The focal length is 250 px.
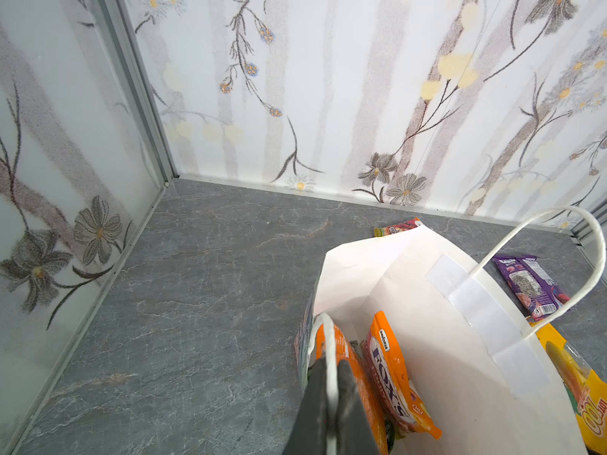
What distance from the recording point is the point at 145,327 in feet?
1.365

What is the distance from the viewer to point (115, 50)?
0.440 metres

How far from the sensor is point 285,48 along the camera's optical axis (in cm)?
44.0

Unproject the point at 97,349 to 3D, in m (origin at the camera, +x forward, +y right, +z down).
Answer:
(0.394, -0.287, 0.161)

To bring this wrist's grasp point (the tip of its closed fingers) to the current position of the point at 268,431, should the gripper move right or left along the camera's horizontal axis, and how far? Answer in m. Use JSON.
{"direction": "left", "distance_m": 0.055}

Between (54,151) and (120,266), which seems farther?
(120,266)

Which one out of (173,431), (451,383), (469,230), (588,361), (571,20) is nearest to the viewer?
(451,383)

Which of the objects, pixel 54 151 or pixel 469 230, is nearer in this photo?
pixel 54 151

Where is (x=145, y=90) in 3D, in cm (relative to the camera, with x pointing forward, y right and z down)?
(50.2, -28.7, -23.8)

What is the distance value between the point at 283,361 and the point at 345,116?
1.428 feet

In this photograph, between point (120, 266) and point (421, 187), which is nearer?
point (120, 266)

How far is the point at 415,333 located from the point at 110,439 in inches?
15.16

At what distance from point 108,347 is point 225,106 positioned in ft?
1.387

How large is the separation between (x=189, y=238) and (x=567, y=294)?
0.860 metres

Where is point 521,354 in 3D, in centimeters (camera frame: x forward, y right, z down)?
(18.7, 17.6, 9.7)

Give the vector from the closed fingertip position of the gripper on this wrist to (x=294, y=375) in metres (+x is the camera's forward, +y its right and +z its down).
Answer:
(0.288, -0.022, 0.156)

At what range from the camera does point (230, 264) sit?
1.623 ft

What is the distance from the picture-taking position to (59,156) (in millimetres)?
382

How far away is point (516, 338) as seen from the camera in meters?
0.190

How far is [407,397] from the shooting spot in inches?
10.05

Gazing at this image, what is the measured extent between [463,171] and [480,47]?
25.5 cm

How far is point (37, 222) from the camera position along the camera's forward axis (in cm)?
36.3

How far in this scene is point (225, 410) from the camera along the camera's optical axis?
35.3 cm

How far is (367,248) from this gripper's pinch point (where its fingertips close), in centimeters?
15.4

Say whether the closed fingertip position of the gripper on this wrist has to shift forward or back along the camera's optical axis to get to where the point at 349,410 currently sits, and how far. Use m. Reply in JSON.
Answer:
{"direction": "back", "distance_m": 0.027}

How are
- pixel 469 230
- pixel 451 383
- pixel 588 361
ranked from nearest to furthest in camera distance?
1. pixel 451 383
2. pixel 588 361
3. pixel 469 230

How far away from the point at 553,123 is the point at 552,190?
205mm
